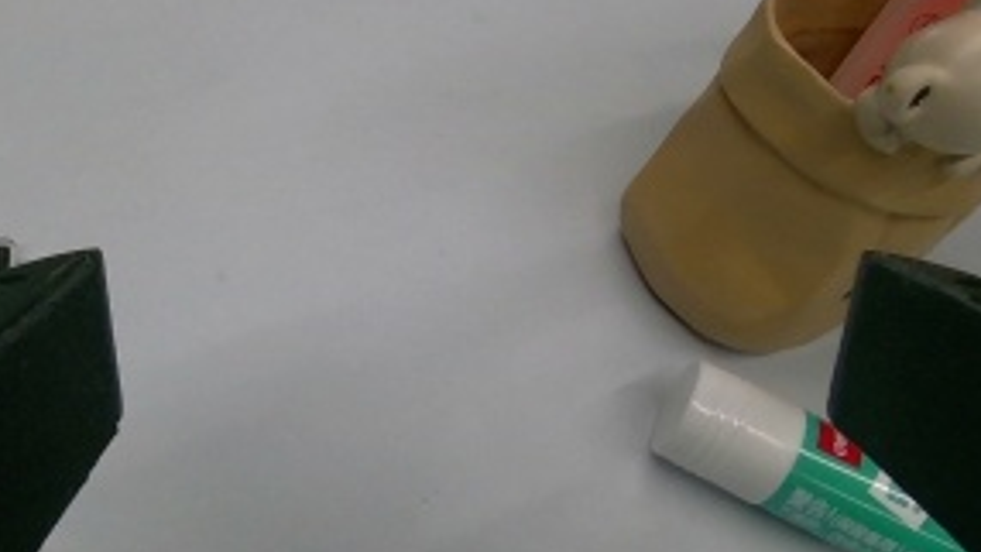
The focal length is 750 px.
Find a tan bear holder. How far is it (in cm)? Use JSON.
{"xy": [766, 197], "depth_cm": 17.4}
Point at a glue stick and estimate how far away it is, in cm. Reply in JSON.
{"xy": [746, 440], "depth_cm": 16.7}
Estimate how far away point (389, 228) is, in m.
0.217
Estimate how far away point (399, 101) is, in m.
0.251
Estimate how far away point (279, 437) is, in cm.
17.3
